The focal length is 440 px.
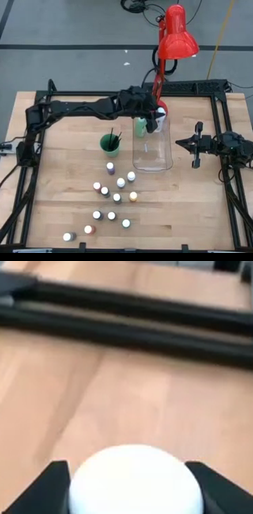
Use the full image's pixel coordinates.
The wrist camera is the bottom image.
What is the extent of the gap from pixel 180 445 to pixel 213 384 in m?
0.08

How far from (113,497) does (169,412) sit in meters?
0.30

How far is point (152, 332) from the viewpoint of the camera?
0.44m

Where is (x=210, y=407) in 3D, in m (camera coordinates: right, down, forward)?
(0.072, 0.018, 0.393)

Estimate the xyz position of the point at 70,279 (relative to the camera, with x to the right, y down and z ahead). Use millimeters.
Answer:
(-68, -128, 525)

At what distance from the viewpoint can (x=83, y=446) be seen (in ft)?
1.15

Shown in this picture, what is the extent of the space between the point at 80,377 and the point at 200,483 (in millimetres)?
320

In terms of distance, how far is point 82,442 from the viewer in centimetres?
35.4

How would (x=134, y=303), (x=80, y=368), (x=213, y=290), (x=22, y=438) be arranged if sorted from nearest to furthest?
(x=22, y=438)
(x=80, y=368)
(x=134, y=303)
(x=213, y=290)

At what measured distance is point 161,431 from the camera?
0.37 metres

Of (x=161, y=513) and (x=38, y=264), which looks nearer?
(x=161, y=513)

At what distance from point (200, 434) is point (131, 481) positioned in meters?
0.29

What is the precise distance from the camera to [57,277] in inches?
20.75

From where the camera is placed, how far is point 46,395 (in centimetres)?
38.8

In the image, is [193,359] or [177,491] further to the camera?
[193,359]

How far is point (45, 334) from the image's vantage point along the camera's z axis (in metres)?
0.45

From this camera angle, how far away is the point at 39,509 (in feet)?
0.25

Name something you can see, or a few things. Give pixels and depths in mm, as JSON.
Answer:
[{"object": "large white bottle", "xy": [135, 509], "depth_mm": 84}]
